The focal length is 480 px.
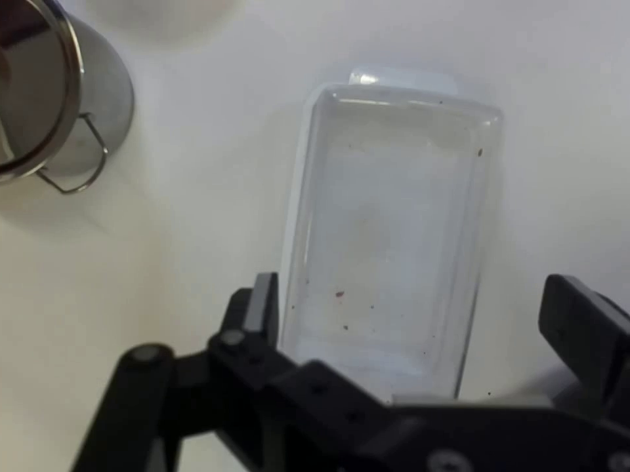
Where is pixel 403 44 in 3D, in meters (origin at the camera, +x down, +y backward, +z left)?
(-0.105, -0.263, -0.048)

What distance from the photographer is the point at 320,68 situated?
0.27 m

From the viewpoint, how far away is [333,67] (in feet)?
0.87

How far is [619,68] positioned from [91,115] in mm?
271

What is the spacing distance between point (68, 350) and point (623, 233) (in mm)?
326

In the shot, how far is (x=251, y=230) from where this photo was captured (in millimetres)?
276

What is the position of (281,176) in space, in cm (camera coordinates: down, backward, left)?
(-3.4, -27.3, 1.9)

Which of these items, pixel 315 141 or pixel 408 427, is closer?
pixel 408 427

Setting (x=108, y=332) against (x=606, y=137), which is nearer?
(x=606, y=137)

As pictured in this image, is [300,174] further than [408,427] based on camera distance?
Yes

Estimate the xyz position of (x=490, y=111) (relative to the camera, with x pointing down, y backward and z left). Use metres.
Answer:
(-0.068, -0.263, -0.096)

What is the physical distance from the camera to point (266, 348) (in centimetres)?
11.3

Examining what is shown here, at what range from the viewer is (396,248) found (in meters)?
0.27

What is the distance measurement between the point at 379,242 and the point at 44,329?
0.677 feet

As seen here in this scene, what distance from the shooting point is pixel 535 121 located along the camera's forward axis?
0.26m

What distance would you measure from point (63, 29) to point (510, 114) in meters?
0.22

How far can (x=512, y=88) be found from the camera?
0.856ft

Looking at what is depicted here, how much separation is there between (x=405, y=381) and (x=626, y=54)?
21.4cm

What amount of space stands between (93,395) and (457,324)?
8.68 inches

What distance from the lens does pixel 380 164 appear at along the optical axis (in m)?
0.27

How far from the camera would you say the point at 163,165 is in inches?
10.91
